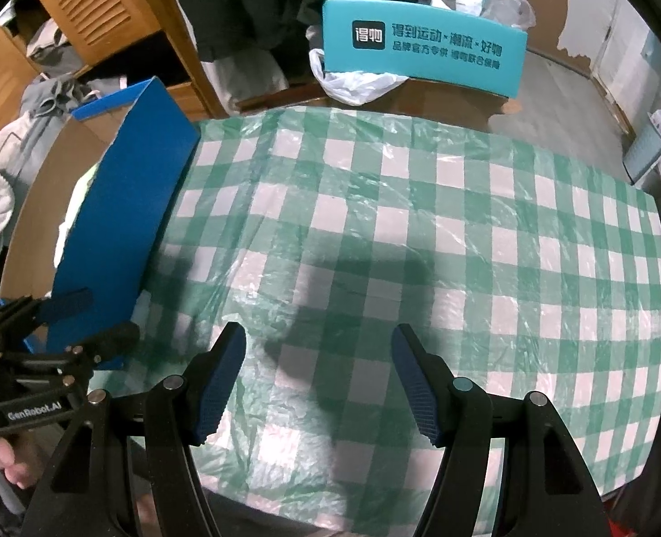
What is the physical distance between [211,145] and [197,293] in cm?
19.2

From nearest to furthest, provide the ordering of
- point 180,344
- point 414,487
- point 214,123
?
point 414,487 < point 180,344 < point 214,123

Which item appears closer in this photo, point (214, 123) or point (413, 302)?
point (413, 302)

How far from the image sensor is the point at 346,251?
243 millimetres

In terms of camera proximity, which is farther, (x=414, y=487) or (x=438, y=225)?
(x=438, y=225)

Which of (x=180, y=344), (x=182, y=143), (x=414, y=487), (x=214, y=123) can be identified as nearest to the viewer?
(x=414, y=487)

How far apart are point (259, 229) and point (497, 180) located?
245 mm

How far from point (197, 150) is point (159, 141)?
0.068m

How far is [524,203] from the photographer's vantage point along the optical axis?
0.235 meters

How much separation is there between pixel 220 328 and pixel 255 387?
0.057 metres

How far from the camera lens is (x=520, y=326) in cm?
21.1

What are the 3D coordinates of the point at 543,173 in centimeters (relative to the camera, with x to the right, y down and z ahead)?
(24.1, -10.4, 23.2)

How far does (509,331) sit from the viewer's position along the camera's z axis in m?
0.211

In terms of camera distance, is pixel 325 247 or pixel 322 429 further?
pixel 325 247

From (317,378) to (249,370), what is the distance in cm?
5.6

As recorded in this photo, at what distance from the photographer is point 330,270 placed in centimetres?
23.8

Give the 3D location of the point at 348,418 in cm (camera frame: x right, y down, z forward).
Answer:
(1.5, 12.1, 20.1)

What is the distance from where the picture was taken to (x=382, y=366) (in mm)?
214

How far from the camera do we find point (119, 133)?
0.609ft

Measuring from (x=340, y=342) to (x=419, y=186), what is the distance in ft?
0.535

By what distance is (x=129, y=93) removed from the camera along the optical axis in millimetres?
213

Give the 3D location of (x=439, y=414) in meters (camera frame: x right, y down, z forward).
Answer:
(0.031, 0.041, 0.067)

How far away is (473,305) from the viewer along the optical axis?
0.730 ft
